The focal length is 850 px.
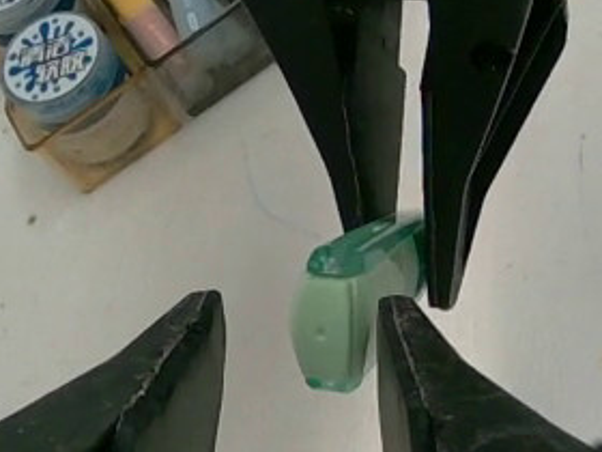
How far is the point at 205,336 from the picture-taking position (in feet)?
0.439

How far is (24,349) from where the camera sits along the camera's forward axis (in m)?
0.488

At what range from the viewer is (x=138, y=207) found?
51.0 centimetres

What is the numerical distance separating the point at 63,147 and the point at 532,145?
0.263 metres

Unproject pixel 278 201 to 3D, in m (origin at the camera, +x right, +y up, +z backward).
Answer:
(-0.013, 0.014, -0.488)

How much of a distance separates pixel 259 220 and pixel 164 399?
38.3 cm

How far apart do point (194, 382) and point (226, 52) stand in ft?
1.287

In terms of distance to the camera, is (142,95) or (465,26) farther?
(142,95)

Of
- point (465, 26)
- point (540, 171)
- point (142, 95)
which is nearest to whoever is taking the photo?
point (465, 26)

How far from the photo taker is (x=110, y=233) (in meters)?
0.507

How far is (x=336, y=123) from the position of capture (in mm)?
180

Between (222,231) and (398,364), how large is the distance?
15.08 inches

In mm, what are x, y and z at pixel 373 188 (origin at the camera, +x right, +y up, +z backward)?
(17, 9, -197)

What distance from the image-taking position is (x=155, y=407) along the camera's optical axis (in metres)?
0.100

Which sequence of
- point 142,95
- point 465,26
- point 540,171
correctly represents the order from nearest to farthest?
1. point 465,26
2. point 540,171
3. point 142,95

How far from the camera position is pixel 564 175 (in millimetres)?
451

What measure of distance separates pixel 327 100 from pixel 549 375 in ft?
0.915

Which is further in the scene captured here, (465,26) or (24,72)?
(24,72)

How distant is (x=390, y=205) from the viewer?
0.211 m

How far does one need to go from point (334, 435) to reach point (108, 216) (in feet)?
0.637

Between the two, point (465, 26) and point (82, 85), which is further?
point (82, 85)

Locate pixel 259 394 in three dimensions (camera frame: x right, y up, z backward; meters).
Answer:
(-0.022, -0.088, -0.442)

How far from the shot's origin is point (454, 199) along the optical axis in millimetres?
186
